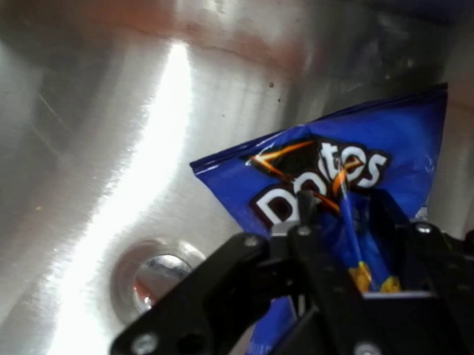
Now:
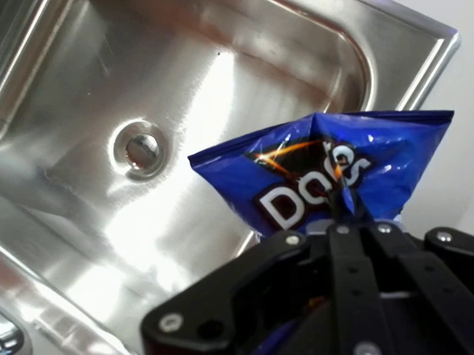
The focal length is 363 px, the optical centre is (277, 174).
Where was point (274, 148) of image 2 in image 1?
moved
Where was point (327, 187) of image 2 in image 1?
moved
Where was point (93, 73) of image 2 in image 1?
[36, 166]
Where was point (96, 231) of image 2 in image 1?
out of view
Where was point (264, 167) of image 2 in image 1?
moved
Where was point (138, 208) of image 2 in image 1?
out of view
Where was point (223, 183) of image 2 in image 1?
moved
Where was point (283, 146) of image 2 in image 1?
moved
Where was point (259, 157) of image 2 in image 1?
moved
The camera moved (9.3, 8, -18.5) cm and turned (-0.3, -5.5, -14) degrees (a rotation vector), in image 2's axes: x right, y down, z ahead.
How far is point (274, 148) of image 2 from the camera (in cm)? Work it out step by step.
Same point in image 1: it moved, so can't triangulate
Estimated depth ≈ 15.9 cm
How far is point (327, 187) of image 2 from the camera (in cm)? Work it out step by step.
Same point in image 1: it moved, so can't triangulate
Estimated depth ≈ 15.7 cm
